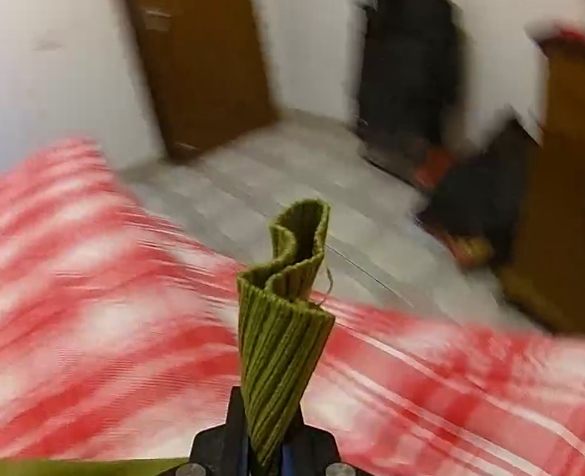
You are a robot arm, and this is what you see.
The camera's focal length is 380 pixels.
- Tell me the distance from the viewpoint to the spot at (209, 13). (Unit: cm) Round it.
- 192 cm
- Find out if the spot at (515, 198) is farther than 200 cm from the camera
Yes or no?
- no
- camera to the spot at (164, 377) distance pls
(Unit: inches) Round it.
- 11 in
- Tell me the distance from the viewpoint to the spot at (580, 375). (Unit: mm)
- 221 mm
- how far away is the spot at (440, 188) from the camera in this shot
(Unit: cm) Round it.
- 127 cm
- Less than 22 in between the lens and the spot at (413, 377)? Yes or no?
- yes
